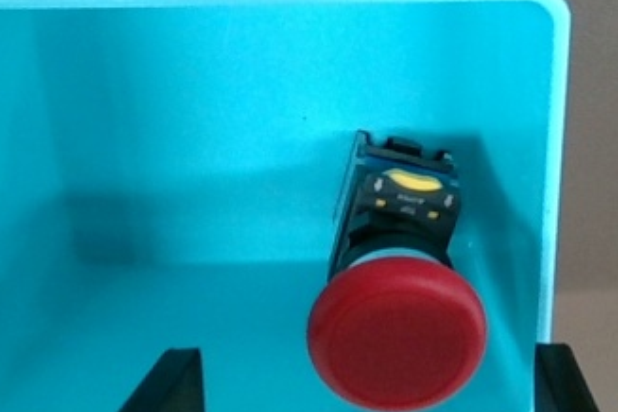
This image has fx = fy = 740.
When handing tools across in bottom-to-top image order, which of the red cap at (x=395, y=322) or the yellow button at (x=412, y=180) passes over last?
The yellow button.
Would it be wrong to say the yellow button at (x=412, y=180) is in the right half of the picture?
No.
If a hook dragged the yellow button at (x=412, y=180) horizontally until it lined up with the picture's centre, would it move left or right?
Left.
